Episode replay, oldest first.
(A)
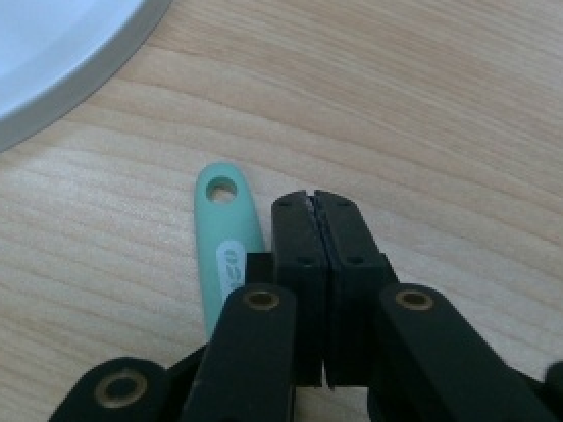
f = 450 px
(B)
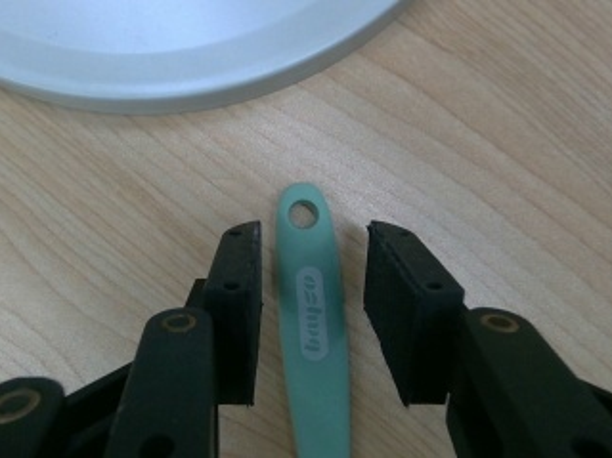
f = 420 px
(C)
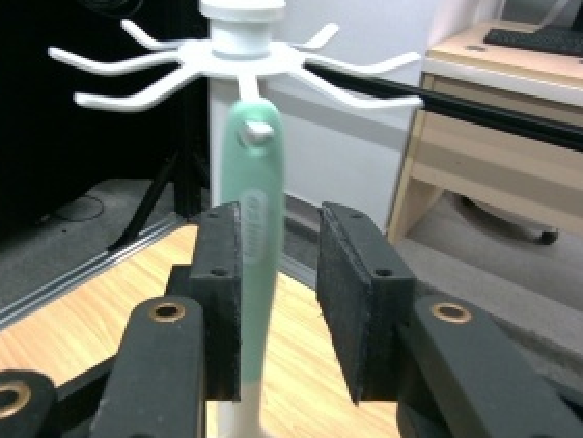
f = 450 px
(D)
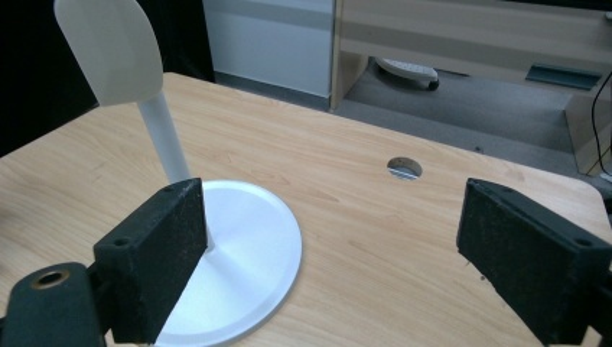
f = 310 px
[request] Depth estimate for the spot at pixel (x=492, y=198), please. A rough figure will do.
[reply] around 3 inches
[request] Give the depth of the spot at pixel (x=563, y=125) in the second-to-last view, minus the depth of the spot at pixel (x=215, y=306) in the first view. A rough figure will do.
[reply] 34 inches
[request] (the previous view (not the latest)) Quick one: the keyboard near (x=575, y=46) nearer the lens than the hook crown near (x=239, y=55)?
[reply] no
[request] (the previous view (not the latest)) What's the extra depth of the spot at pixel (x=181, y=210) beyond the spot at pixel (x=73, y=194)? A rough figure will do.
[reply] around 10 inches
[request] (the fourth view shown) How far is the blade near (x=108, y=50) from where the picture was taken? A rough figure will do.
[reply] around 7 inches
